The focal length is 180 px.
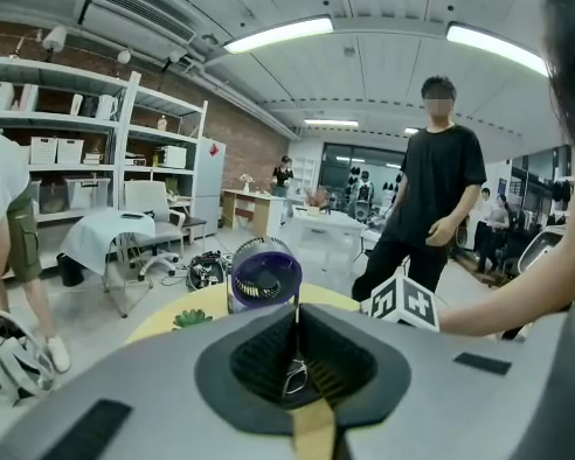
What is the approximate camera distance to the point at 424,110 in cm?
226.9

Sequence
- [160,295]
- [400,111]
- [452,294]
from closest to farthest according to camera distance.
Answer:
[160,295], [452,294], [400,111]

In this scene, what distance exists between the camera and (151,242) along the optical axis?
4.615 ft

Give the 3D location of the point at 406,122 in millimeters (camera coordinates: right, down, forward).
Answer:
(2530, -2292, 2911)

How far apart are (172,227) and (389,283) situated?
78.76 inches

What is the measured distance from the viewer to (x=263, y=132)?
160.48 inches

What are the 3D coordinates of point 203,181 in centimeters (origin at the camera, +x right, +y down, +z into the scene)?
(-121.8, -69.2, 237.4)

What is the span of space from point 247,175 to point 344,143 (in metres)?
2.950

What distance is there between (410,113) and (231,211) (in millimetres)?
3865

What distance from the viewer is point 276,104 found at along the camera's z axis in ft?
11.227

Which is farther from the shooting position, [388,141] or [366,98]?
[388,141]

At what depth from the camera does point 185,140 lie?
188.2 cm

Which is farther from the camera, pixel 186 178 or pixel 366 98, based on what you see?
pixel 366 98

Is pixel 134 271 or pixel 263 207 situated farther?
pixel 263 207

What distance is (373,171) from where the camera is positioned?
13.887 ft

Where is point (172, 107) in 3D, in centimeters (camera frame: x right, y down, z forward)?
(-152.4, -156.4, 176.9)

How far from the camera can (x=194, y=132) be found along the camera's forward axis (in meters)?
2.074

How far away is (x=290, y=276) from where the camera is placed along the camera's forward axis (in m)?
0.402

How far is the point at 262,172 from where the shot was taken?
4482 mm

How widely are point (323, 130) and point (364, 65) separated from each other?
2.797 metres

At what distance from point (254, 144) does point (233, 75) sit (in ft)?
5.407

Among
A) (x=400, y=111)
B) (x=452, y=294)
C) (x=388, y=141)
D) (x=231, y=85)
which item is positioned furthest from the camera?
(x=388, y=141)

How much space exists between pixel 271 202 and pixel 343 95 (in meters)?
2.415
